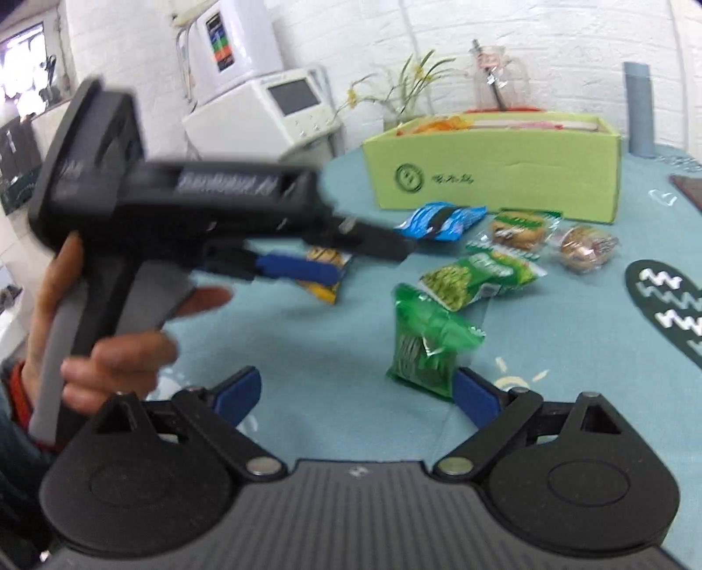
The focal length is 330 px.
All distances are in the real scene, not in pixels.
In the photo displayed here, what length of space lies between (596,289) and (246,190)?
0.765ft

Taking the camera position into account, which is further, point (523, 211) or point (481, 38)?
point (481, 38)

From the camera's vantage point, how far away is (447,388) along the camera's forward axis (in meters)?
0.16

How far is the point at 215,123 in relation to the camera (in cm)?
81.1

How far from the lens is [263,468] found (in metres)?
0.06

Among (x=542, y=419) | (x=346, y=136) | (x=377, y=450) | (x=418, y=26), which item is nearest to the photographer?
(x=542, y=419)

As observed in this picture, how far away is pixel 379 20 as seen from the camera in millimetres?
631

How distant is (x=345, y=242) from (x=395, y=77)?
80.1 centimetres

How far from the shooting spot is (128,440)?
0.167 ft

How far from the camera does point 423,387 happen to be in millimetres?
178

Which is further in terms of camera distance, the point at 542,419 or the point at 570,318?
the point at 570,318

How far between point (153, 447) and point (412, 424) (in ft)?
0.44

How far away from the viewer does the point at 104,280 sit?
117 millimetres

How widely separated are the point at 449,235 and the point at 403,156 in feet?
0.42

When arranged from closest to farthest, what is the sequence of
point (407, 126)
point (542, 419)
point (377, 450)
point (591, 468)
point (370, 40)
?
point (591, 468), point (542, 419), point (377, 450), point (407, 126), point (370, 40)

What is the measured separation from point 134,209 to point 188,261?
1.88 inches

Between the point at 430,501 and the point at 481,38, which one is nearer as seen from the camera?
the point at 430,501

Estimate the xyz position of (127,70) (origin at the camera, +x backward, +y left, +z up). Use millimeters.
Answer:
(-700, 800, 758)

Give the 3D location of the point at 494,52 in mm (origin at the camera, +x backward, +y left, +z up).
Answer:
(-497, -273, 494)

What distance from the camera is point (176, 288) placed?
0.14 metres

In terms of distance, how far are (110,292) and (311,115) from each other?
833mm

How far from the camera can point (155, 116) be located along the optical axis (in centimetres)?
85.3

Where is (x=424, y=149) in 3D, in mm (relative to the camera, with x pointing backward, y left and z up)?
(-321, -66, 152)
